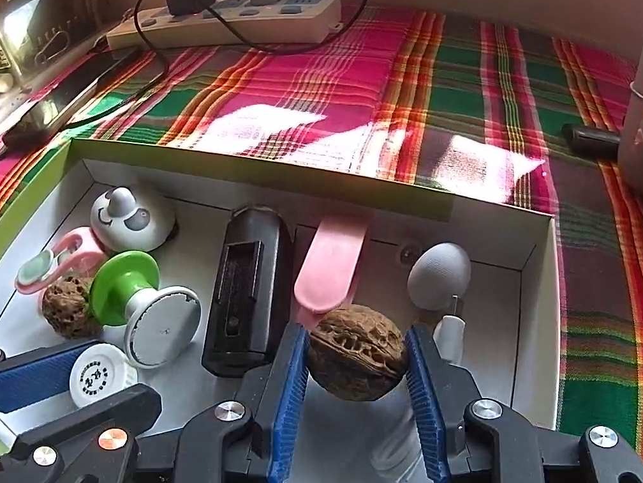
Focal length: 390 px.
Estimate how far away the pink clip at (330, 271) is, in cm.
13.8
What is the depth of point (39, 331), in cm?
13.7
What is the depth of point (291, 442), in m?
0.08
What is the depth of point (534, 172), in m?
0.20
